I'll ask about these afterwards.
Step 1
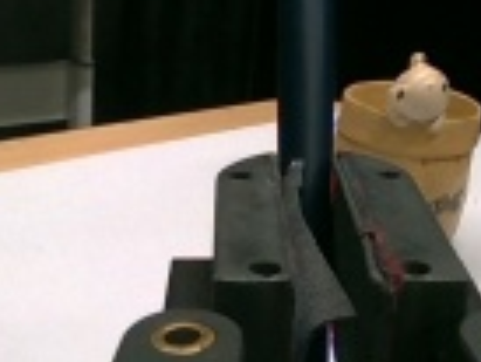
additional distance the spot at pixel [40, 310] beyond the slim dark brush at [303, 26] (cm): 22.9
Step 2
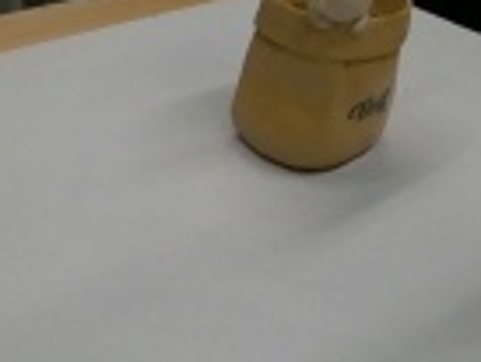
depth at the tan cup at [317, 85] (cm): 34.7
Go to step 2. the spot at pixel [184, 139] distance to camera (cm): 39.1
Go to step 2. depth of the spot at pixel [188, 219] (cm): 33.3
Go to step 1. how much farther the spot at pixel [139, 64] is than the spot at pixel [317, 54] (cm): 195.9
